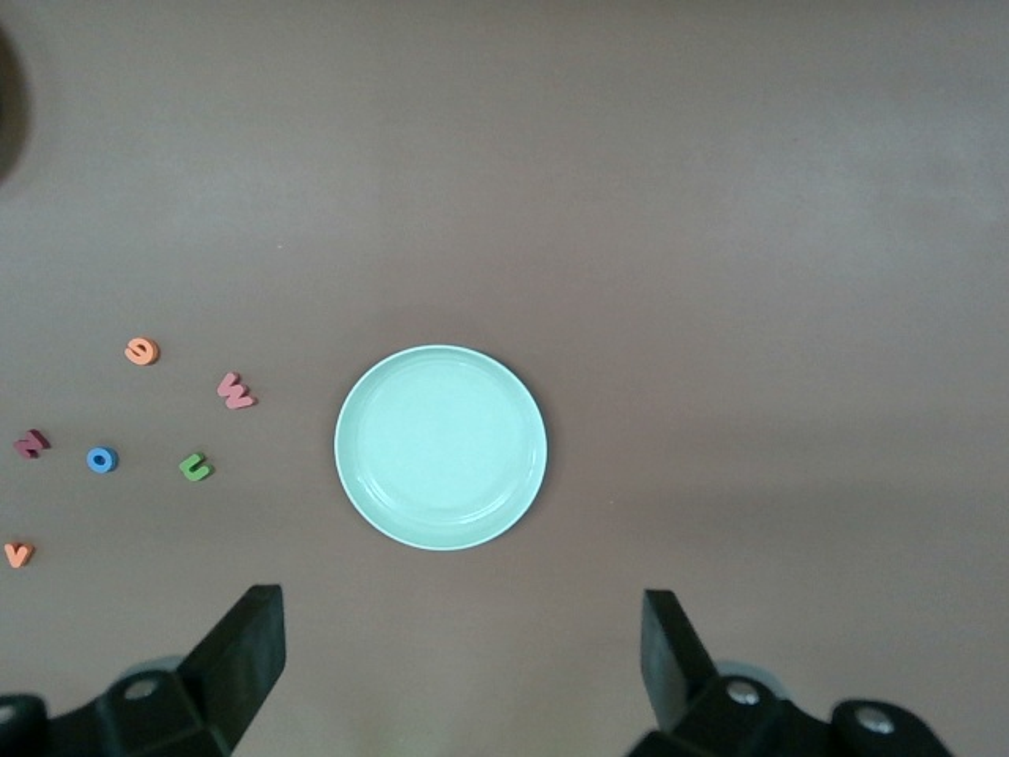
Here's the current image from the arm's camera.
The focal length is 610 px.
- the blue plate - width: 20 centimeters.
- the blue plate depth: 59 centimeters.
